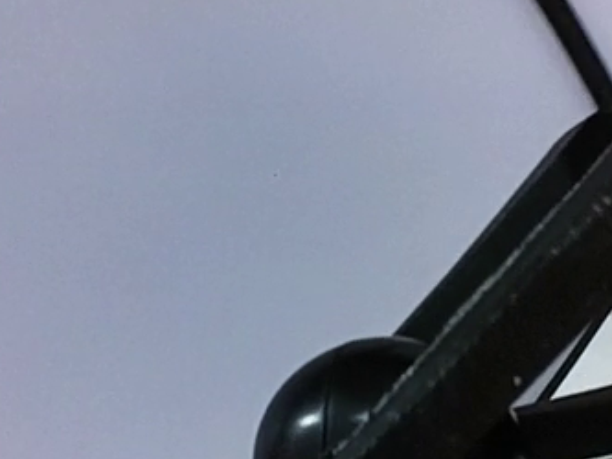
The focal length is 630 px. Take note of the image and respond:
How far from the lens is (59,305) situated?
0.50 meters

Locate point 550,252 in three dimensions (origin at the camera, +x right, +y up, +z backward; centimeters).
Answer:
(2.7, -0.3, -6.6)

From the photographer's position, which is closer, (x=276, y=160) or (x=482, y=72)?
(x=276, y=160)

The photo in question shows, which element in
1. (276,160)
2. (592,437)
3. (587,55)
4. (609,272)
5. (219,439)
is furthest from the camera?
(587,55)

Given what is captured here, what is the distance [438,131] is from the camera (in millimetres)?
662

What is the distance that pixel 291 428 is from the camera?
0.274ft

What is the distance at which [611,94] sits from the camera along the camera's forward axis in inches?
29.97

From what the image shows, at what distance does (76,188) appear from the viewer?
510mm

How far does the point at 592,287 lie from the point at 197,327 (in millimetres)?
503

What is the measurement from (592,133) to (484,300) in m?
0.06

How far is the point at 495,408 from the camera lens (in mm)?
69

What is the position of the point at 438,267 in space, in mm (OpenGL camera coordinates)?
(139, -40, -653)

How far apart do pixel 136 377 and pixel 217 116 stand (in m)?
0.24

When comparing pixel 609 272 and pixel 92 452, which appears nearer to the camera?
pixel 609 272

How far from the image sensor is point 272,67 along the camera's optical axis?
0.59m

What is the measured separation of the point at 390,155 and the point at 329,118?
75 mm

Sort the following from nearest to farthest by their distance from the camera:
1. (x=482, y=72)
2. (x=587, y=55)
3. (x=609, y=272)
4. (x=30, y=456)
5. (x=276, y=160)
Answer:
(x=609, y=272)
(x=30, y=456)
(x=276, y=160)
(x=482, y=72)
(x=587, y=55)

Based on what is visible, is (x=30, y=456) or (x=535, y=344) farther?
(x=30, y=456)

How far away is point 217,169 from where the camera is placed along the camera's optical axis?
56.2 centimetres

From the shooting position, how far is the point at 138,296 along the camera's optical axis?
1.726 ft

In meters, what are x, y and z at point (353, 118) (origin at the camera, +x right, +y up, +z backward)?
(0.047, 0.110, -0.620)

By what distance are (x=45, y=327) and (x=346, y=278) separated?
11.16 inches

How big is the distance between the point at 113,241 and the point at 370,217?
0.821 ft
